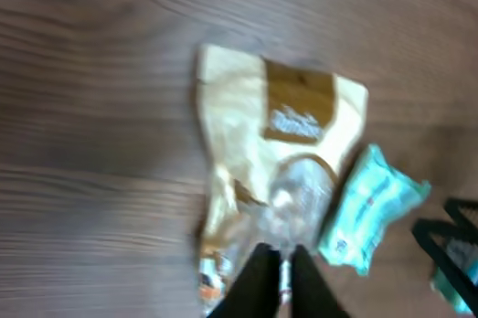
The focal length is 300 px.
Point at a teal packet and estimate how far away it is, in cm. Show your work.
Position in the image: (383, 194)
Edges: (329, 264), (397, 170)
Size in the image = √((397 - 329)² + (264 - 170)²) = 116 px
Physical size ≈ 11.5 cm
Distance = focal length · physical size / size in the image = 300 · 11.5 / 116 = 29.7 cm
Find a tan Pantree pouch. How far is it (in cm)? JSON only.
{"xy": [283, 112], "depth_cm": 21.5}
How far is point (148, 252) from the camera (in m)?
0.25
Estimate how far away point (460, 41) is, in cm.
30.0
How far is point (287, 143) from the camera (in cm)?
23.0
